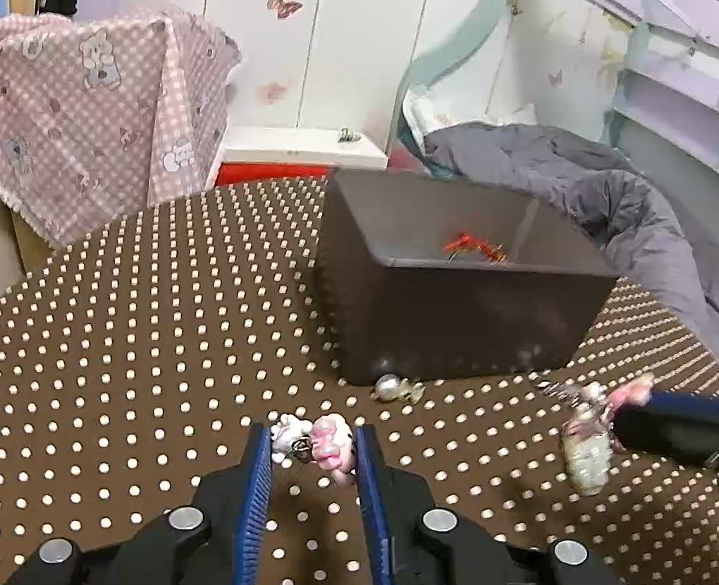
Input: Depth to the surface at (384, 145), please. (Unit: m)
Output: I'd estimate 1.729 m.
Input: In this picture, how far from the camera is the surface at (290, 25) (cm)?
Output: The surface at (290, 25) sits about 134.5 cm away.
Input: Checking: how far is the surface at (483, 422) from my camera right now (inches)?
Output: I'd say 7.6 in.
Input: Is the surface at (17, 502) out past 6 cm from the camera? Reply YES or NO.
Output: YES
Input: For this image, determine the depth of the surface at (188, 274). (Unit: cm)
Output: Roughly 23.8 cm.
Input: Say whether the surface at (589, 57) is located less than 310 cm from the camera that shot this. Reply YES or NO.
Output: YES
